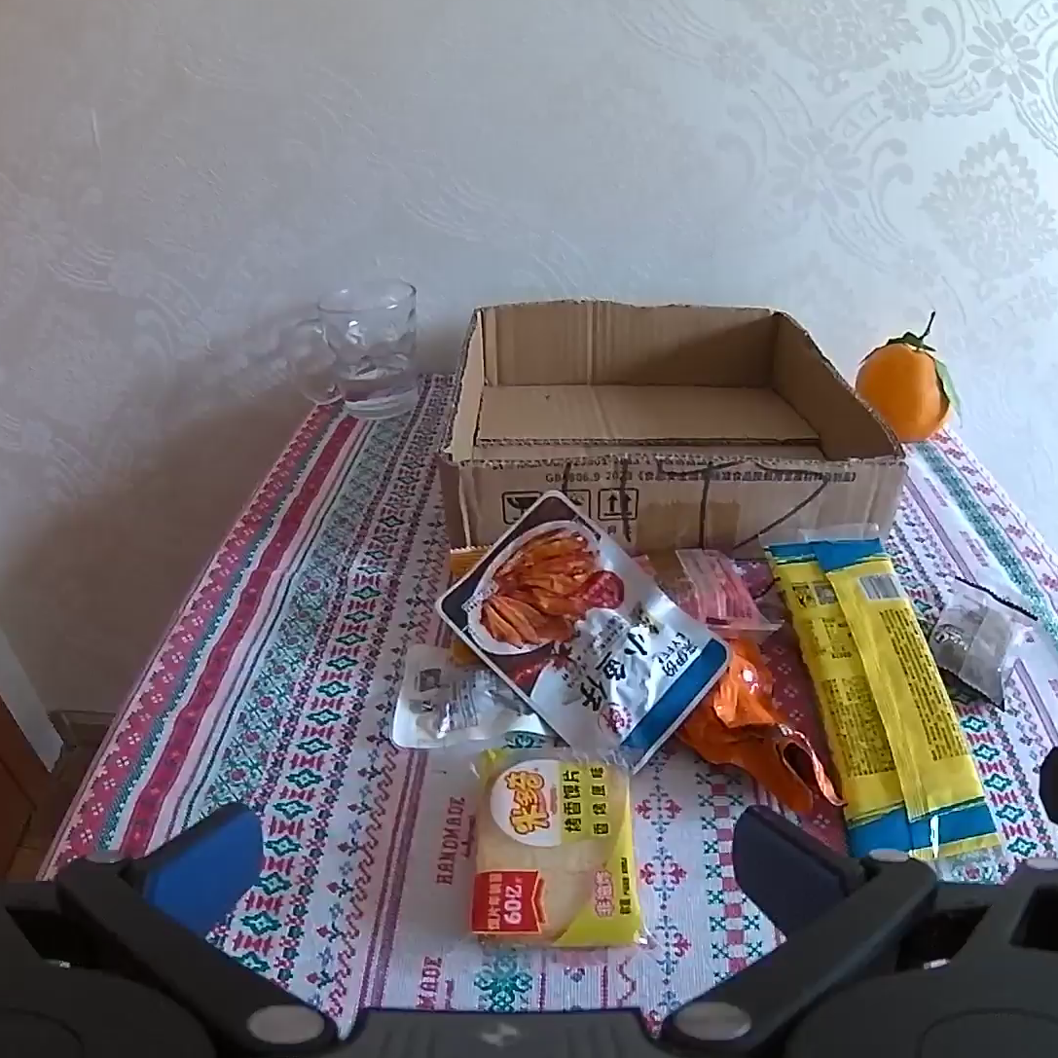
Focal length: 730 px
Looking at the pink packet @ x=722, y=590 and the leaf, the camera sits closer to the pink packet.
Of the two, the dark small packet @ x=975, y=638 and the orange wrapper, the farther is the dark small packet.
distance from the empty open cardboard box @ x=664, y=415 to the silver-blue pouch @ x=576, y=629 is roughly 27.9cm
Of the small yellow packet @ x=557, y=853 and the silver-blue pouch, the lower depth value goes to the small yellow packet.
